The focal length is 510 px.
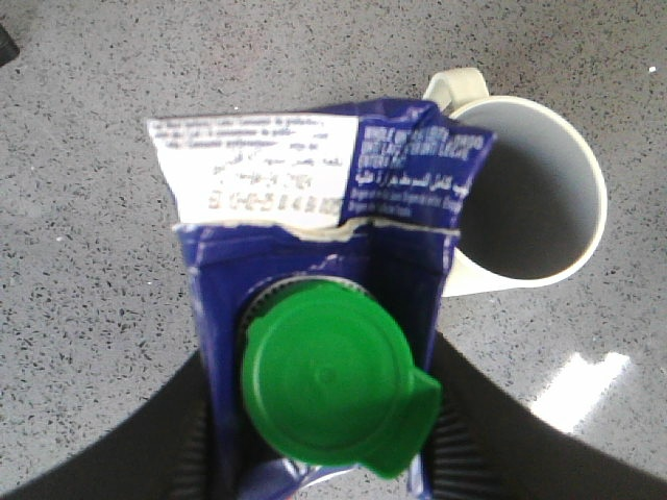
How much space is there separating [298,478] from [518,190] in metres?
0.207

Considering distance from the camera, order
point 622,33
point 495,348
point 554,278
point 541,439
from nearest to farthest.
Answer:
point 541,439, point 554,278, point 495,348, point 622,33

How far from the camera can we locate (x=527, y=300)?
12.12 inches

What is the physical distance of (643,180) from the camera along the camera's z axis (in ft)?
1.092

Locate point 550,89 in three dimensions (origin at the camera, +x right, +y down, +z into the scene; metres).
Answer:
(0.142, -0.090, 0.337)

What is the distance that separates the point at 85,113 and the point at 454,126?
27.2cm

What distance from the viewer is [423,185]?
89 millimetres

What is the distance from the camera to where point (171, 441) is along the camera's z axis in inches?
2.84

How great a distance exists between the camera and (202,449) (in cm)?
8.0

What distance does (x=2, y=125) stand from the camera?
11.36 inches

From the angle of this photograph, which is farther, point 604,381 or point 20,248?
point 604,381

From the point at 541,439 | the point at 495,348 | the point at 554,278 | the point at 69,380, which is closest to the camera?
the point at 541,439

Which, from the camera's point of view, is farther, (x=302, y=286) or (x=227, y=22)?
(x=227, y=22)

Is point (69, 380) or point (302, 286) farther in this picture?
point (69, 380)

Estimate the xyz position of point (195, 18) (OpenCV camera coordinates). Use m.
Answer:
(-0.085, -0.129, 0.317)

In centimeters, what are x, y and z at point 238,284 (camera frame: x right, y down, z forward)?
(-1.6, 1.0, 8.8)

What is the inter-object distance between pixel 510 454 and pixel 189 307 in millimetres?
239

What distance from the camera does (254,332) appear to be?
0.080m

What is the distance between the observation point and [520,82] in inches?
13.18

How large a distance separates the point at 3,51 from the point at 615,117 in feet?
1.231

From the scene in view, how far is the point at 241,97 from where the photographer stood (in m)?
0.312

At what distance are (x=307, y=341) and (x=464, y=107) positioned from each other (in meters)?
0.175
